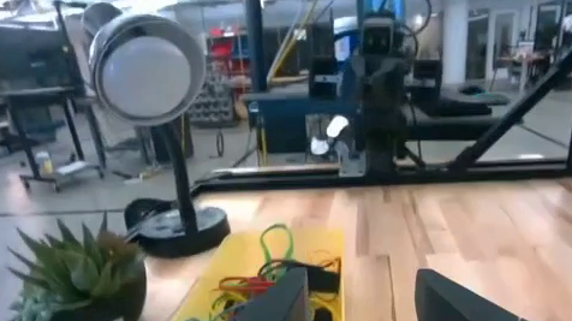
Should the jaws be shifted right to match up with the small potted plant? No
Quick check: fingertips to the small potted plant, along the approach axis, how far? 18.1 cm
